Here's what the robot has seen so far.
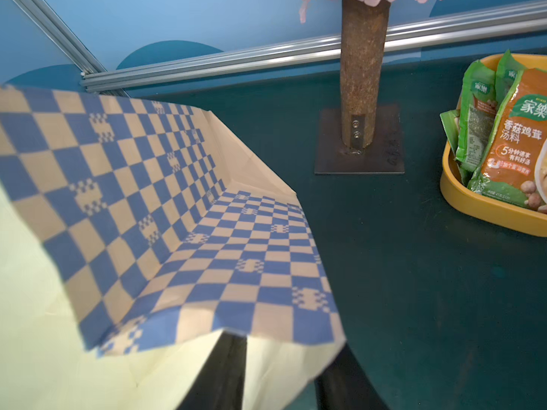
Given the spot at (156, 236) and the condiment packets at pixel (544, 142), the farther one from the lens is the condiment packets at pixel (544, 142).
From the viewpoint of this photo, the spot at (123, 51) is 24in away.
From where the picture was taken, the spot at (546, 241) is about 12in away.
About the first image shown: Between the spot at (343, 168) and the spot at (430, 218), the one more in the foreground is the spot at (430, 218).
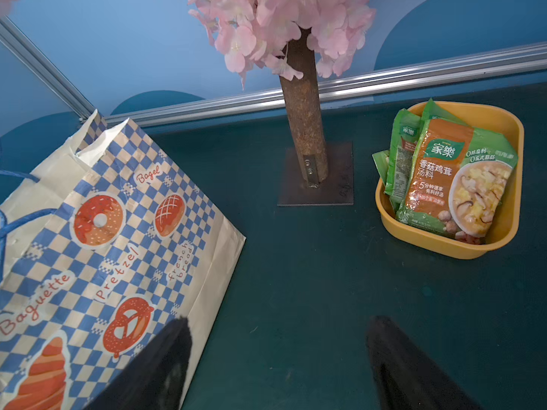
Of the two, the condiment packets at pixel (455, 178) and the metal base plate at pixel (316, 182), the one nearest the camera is the condiment packets.
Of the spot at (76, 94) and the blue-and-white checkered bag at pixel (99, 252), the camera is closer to the blue-and-white checkered bag at pixel (99, 252).
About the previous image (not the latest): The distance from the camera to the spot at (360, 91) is 13in.
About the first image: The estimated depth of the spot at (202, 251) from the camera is 5in.
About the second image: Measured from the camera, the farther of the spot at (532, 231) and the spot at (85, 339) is the spot at (532, 231).
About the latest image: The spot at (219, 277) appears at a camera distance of 16in.
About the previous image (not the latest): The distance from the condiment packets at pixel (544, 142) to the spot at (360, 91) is 8in.
